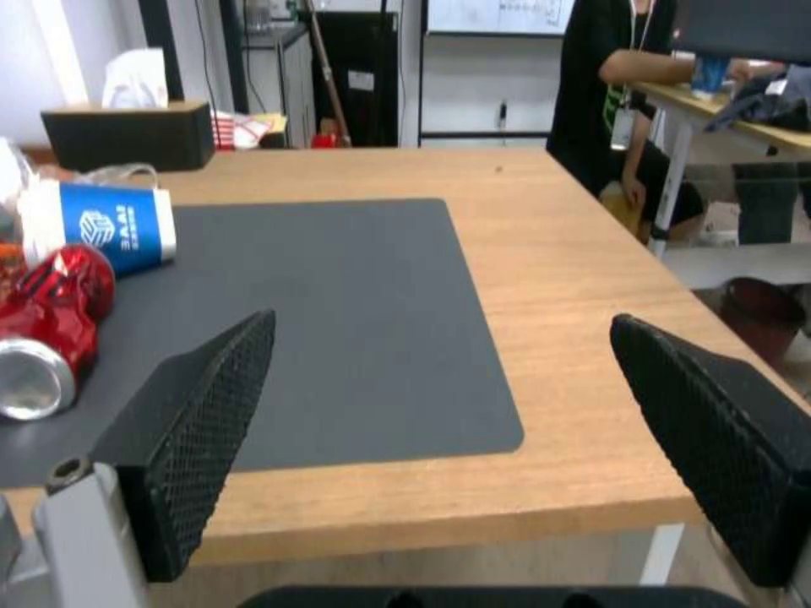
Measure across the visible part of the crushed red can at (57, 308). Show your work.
Actual span: about 12.5 cm
Edges: (57, 251), (57, 411)
Span in pixels = 411 - 251 = 160 px
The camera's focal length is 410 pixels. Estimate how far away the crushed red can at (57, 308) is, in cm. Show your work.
Depth = focal length * actual span / span in pixels = 410 * 12.5 / 160 = 32.0 cm
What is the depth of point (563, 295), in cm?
41.1
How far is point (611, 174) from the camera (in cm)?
170.1
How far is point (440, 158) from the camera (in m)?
0.753
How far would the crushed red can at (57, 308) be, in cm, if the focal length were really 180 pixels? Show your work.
Depth = focal length * actual span / span in pixels = 180 * 12.5 / 160 = 14.1 cm
